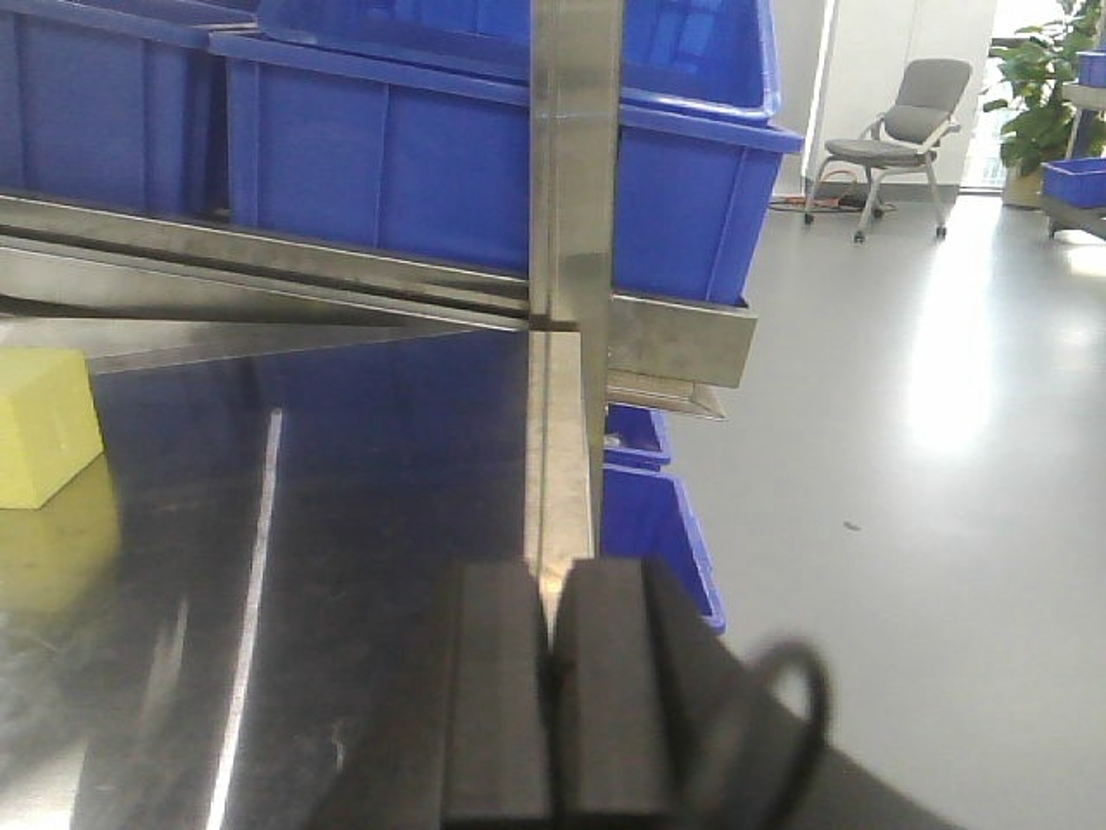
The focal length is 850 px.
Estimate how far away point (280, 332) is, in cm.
64.7
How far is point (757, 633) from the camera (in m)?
1.470
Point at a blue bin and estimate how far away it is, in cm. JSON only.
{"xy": [113, 108], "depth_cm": 70.4}
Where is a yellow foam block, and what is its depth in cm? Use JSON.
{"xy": [52, 440], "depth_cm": 41.3}
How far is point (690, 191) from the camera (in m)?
0.708
